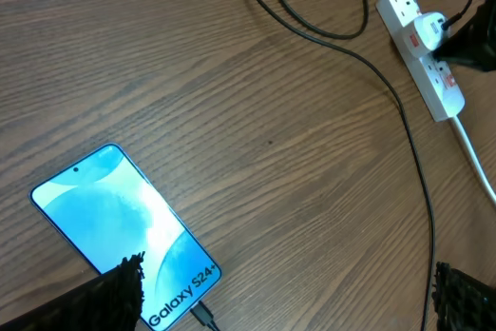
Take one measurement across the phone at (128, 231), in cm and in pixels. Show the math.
True span ~ 15.7 cm
Edges: (68, 167), (195, 303)
Span in the image = sqrt((195 - 68)**2 + (303 - 167)**2) = 186 px
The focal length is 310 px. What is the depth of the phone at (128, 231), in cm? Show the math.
Distance from the camera = focal length * true span / span in the image = 310 * 15.7 / 186 = 26.2 cm
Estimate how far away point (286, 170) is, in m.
0.347
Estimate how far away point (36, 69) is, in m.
0.255
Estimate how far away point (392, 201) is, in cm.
41.3
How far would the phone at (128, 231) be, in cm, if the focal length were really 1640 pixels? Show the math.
Distance from the camera = focal length * true span / span in the image = 1640 * 15.7 / 186 = 138.4 cm
